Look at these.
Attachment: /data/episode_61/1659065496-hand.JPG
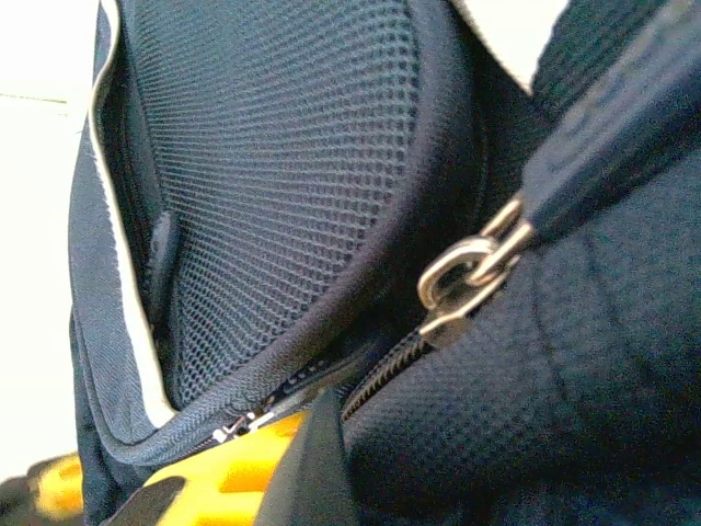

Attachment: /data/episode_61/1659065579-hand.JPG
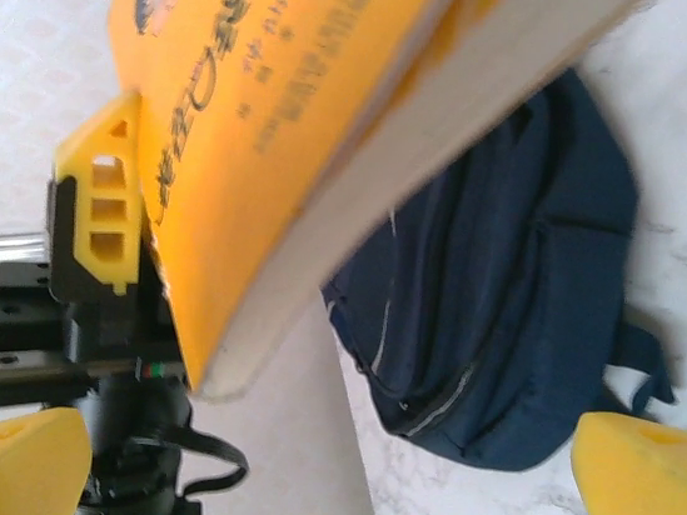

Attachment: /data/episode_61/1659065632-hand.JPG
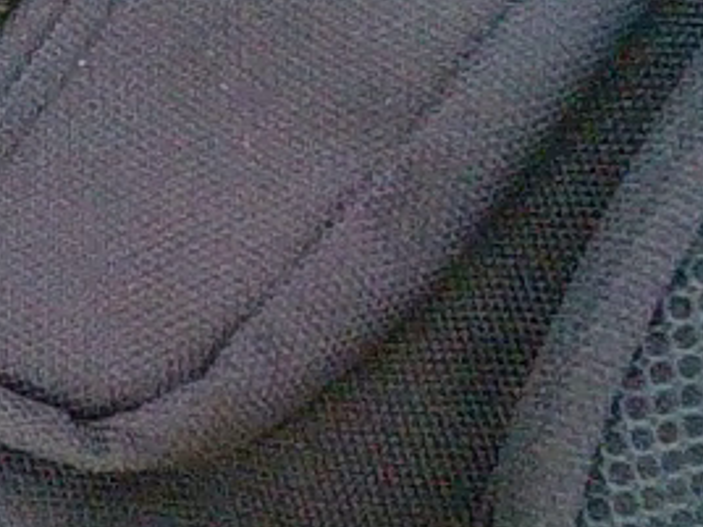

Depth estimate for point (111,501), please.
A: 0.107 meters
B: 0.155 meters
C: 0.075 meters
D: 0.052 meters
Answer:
A
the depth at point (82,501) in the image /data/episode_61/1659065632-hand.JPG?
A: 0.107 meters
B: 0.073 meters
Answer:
A
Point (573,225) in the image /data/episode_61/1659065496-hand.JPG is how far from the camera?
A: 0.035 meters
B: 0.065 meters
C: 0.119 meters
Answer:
B
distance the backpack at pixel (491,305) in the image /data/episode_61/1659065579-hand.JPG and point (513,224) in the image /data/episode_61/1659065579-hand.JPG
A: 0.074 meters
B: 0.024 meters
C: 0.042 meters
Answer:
C
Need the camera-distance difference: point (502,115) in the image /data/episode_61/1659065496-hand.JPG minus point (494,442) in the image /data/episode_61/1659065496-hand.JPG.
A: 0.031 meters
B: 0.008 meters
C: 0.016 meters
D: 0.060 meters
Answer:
A
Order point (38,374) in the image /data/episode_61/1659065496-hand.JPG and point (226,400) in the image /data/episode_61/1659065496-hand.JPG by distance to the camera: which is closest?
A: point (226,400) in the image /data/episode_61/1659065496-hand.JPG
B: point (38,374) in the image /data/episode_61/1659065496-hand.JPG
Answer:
A
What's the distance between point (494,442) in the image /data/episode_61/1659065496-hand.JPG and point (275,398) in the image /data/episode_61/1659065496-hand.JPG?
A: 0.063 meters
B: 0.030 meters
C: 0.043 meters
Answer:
A
